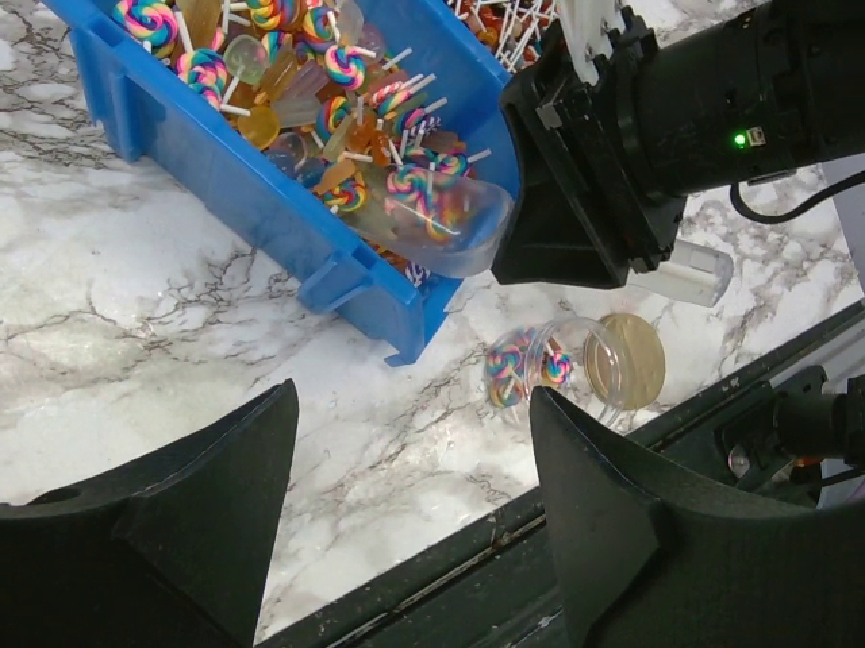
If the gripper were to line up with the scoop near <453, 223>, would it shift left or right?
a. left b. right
b

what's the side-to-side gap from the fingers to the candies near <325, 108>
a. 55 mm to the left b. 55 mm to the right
a

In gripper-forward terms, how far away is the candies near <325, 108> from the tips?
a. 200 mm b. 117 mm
a

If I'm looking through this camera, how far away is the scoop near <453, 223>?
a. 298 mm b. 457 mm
a

